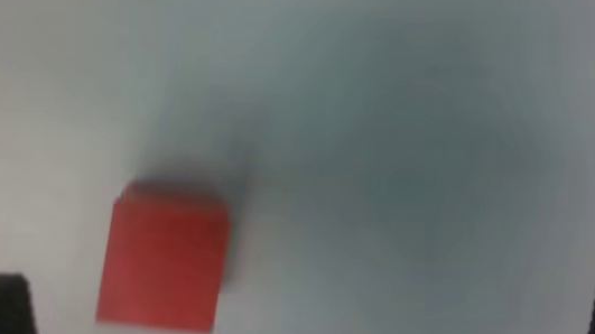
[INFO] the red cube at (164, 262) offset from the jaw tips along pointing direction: 9.9 cm
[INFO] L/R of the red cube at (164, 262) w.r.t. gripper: Left
